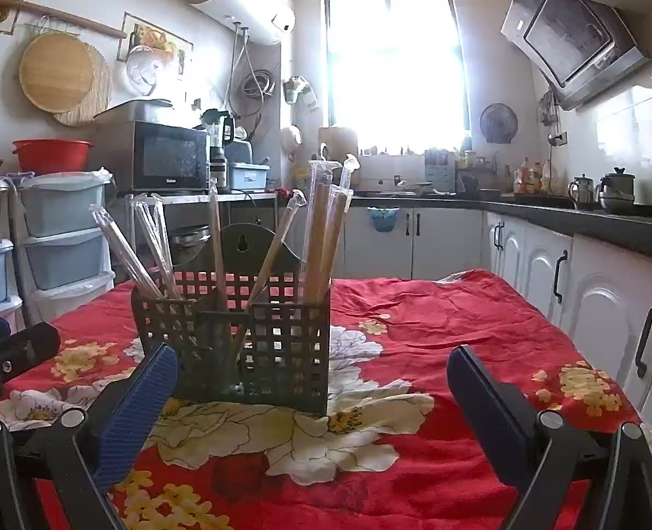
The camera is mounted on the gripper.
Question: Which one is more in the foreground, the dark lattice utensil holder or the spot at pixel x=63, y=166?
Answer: The dark lattice utensil holder

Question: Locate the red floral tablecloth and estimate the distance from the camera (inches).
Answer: x=369, y=485, 7.5 inches

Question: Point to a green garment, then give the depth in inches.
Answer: No green garment visible

